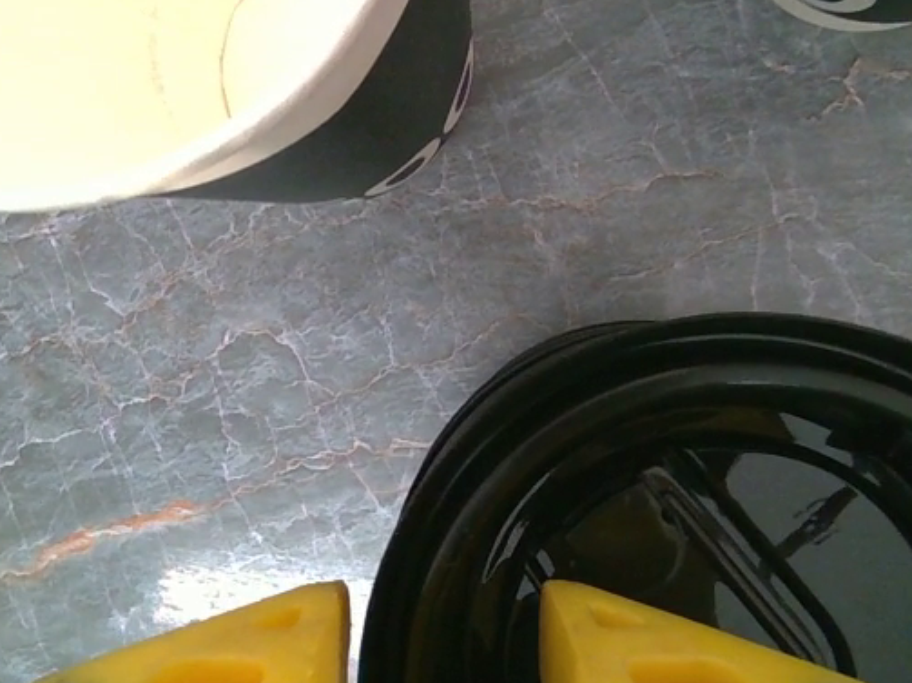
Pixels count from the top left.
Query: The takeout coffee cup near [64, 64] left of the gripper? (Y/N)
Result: Y
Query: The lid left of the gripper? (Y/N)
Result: N
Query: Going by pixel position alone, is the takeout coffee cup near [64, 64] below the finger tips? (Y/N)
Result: N.
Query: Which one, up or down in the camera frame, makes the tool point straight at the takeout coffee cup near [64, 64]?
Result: Head up to aim at the takeout coffee cup near [64, 64].
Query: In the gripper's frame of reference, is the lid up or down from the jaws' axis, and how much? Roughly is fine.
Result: Roughly 1 centimetre up.
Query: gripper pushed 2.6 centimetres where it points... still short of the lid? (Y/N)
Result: N
